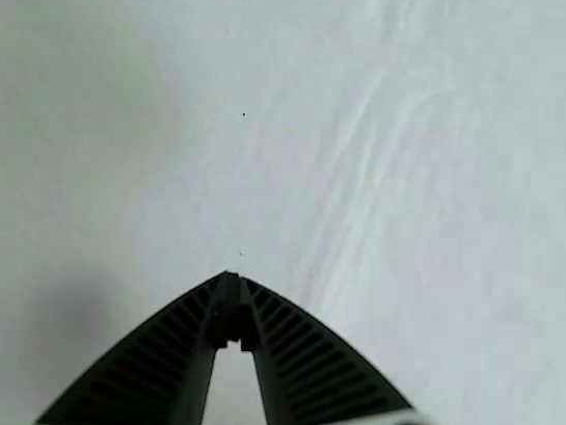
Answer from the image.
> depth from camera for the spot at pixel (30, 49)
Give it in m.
Approximately 0.212 m.
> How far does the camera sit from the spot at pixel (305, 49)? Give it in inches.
Somewhere near 8.1 in.
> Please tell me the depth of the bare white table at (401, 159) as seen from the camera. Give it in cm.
The bare white table at (401, 159) sits about 20.4 cm away.
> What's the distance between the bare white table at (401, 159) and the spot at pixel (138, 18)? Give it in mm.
approx 131 mm
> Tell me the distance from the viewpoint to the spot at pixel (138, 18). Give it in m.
The spot at pixel (138, 18) sits about 0.209 m away.
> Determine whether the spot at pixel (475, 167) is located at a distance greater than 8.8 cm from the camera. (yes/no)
yes
